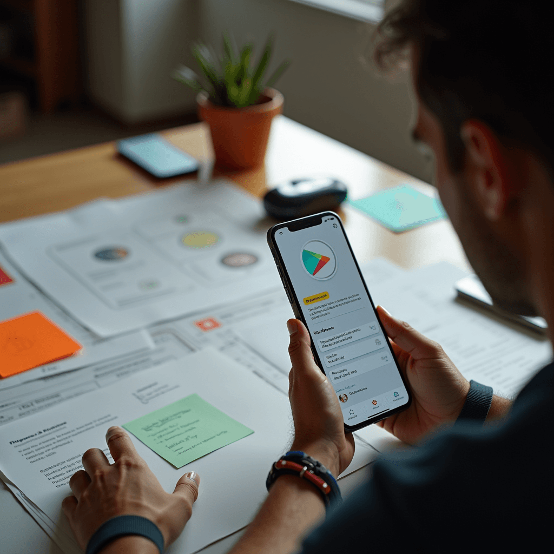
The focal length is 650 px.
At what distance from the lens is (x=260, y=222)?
49.4 inches

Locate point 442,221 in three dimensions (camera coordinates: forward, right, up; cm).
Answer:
(128, 33, 11)

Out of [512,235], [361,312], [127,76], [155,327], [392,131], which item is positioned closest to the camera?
[512,235]

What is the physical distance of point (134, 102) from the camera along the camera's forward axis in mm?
3432

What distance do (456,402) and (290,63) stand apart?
8.05 feet

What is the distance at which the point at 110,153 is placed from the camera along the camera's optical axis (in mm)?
1522

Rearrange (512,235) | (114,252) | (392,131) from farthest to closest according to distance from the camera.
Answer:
(392,131) → (114,252) → (512,235)

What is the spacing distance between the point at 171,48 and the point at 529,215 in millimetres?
3245

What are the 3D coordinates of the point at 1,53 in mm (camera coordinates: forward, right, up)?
(3633, -1528, 1240)

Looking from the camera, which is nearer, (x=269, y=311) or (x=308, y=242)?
(x=308, y=242)

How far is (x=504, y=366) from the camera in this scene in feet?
2.92

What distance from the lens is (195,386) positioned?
830mm

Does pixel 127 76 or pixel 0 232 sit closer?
pixel 0 232

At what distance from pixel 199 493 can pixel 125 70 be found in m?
3.04

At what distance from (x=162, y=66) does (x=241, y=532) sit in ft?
10.3

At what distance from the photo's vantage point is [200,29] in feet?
11.3

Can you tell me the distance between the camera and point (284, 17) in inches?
114

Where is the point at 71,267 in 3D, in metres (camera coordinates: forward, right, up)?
(1.10, -0.35, 0.02)

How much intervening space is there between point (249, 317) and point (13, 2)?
3283 mm

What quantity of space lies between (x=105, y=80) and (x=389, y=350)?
3.18m

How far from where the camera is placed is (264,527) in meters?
0.58

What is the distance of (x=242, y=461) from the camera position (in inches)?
28.2

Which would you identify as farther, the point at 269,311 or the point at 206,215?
the point at 206,215
